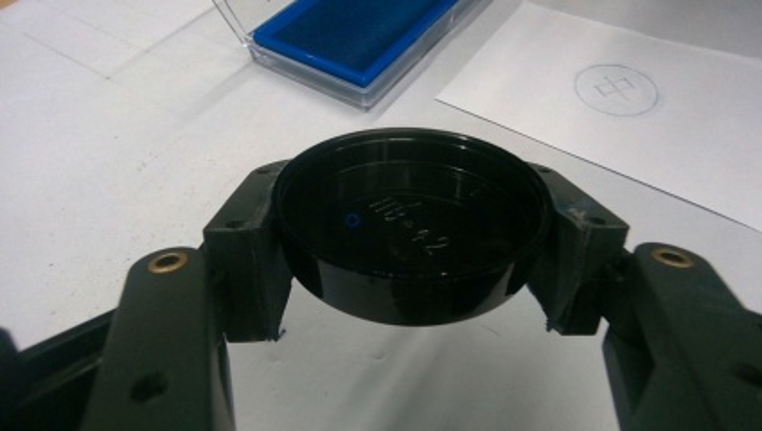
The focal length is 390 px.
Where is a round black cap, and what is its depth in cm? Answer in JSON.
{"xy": [410, 236], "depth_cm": 9.6}
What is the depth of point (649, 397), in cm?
6.0
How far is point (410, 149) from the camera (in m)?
0.110
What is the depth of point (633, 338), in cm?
7.1
